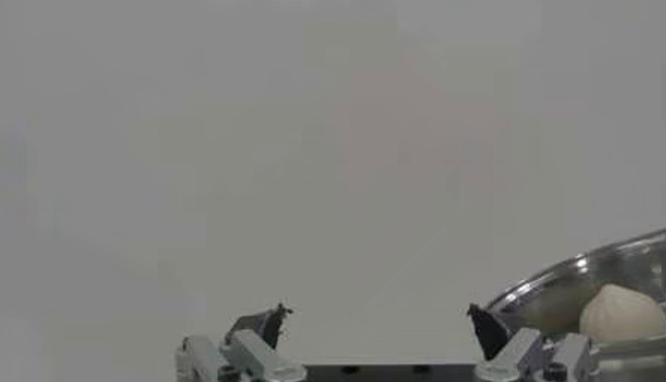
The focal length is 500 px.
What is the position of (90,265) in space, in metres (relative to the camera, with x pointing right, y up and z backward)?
(-0.281, -0.087, -0.580)

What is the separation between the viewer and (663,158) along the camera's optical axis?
64.8cm

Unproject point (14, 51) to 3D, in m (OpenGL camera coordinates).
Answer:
(-0.356, 0.156, -0.565)

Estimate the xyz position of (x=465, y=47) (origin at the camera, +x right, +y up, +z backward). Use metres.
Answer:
(0.170, 0.183, -0.627)

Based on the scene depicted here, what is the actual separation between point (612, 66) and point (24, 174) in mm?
735

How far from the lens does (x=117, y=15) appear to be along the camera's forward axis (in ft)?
1.899

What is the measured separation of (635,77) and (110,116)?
2.175 feet

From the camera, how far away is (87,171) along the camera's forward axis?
1.898ft

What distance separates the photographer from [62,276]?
576mm

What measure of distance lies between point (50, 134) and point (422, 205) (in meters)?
0.447

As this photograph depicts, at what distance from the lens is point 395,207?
0.622 meters

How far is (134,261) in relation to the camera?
23.09 inches

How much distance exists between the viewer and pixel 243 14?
1.963 ft

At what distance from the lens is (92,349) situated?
0.580 m

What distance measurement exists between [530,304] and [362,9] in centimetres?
39.8

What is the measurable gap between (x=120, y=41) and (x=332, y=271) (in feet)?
1.207

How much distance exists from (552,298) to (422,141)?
0.245 metres

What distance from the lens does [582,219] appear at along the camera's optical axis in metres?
0.644
